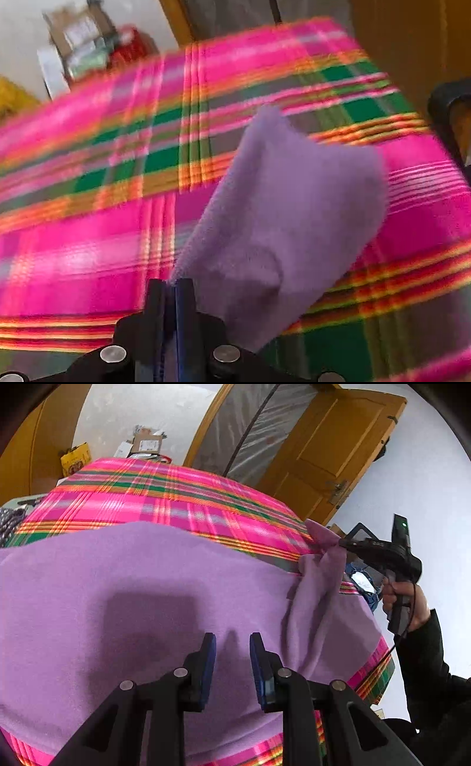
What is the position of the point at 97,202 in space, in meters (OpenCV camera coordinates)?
(-0.128, 0.010, 0.291)

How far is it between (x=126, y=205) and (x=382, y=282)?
212 mm

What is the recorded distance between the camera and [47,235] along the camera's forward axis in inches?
10.87

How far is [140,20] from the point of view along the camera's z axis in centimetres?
114.3

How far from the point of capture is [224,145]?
0.300 m

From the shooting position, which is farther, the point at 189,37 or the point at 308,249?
the point at 189,37

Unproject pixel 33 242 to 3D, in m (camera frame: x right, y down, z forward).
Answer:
(-0.193, 0.050, 0.276)

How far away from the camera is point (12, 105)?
3.853 feet

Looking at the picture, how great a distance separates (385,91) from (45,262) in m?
0.360

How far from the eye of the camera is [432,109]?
0.510m

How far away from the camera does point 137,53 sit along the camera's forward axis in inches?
42.37

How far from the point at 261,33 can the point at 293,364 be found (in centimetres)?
44.6

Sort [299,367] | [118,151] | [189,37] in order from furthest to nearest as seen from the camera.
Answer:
[189,37] > [118,151] > [299,367]

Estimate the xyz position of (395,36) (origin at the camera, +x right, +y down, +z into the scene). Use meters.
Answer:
(0.585, -0.535, 0.988)

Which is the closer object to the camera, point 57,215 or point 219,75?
point 57,215

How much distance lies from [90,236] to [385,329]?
0.234m

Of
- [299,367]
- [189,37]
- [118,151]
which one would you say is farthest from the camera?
[189,37]

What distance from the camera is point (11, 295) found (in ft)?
0.776

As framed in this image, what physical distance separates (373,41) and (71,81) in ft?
4.065

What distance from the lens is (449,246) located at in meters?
0.181

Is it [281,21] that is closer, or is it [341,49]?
[341,49]

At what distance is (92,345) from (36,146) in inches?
13.11

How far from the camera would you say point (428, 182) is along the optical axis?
0.709 ft
